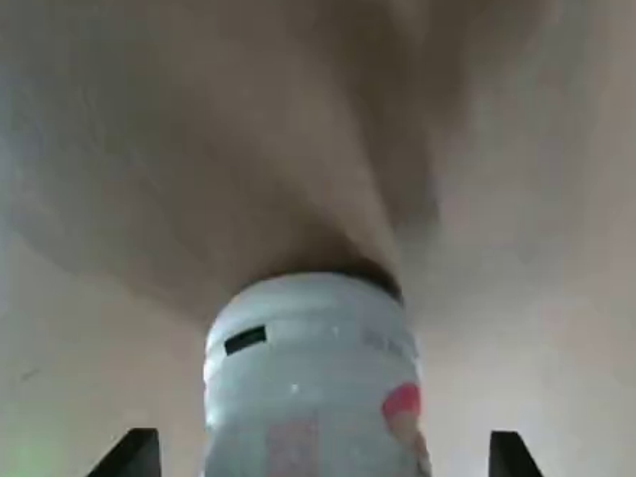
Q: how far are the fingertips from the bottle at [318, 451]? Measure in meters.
0.031
